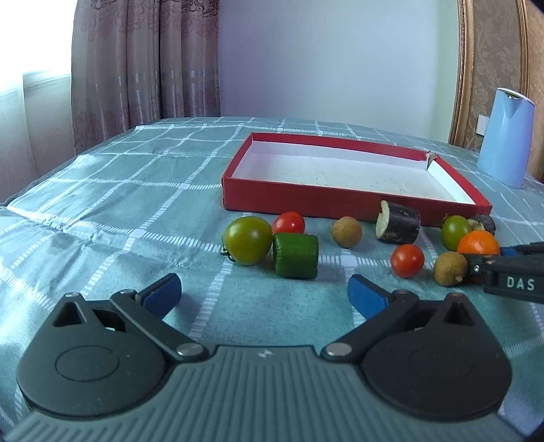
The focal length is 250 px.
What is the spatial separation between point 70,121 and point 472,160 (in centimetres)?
122.4

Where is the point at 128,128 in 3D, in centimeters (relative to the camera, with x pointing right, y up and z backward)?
(-53.2, 33.8, -84.0)

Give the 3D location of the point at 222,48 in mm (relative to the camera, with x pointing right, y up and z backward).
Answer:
(-234, 923, -1163)

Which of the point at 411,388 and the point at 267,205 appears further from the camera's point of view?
the point at 267,205

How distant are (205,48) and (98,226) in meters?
1.309

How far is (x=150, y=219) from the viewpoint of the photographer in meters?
0.229

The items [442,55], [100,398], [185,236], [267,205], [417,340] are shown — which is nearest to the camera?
[100,398]

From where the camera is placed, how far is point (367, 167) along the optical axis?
36.5cm

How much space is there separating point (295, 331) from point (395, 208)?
0.458 ft

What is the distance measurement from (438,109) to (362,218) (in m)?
1.087

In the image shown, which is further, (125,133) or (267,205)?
(125,133)

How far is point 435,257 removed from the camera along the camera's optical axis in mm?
191

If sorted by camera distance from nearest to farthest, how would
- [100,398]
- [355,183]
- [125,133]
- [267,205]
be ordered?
[100,398] < [267,205] < [355,183] < [125,133]

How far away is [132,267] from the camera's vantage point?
16.6 centimetres

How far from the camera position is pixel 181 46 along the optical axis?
0.900 meters

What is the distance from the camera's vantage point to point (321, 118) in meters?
1.178

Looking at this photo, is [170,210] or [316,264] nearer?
[316,264]

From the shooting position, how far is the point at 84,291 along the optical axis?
13.7 centimetres

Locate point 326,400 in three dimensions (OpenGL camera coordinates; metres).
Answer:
(0.013, -0.040, -0.043)

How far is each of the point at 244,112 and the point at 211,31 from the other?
519 millimetres

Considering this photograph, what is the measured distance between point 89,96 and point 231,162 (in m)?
0.806

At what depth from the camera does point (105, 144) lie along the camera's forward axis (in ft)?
1.621

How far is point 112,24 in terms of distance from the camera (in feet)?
1.977
